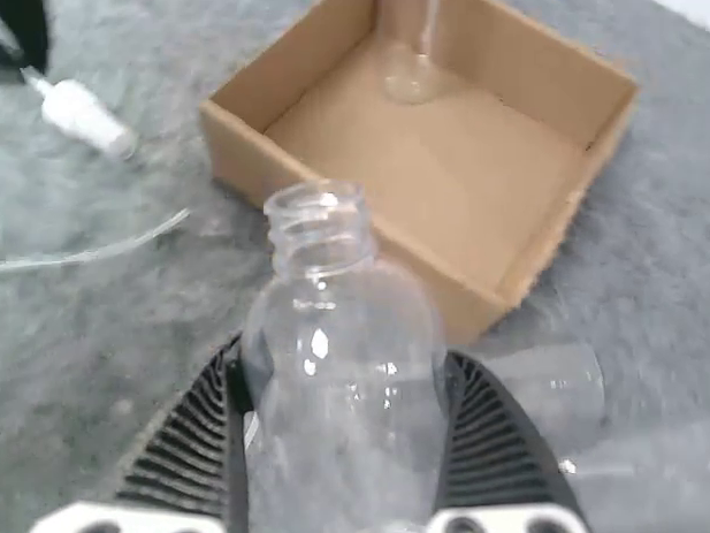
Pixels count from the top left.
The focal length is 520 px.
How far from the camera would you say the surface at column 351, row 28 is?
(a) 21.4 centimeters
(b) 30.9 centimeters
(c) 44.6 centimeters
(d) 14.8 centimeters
b
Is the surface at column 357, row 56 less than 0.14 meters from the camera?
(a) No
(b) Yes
a
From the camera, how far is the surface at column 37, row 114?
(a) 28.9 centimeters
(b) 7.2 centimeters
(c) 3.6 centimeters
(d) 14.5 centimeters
a
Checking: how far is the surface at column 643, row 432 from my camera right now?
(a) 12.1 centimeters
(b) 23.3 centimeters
b
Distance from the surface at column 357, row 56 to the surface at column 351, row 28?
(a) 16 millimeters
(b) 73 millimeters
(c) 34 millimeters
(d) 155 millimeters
a
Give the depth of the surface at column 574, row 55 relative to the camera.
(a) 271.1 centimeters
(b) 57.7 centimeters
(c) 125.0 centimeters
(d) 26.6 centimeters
d
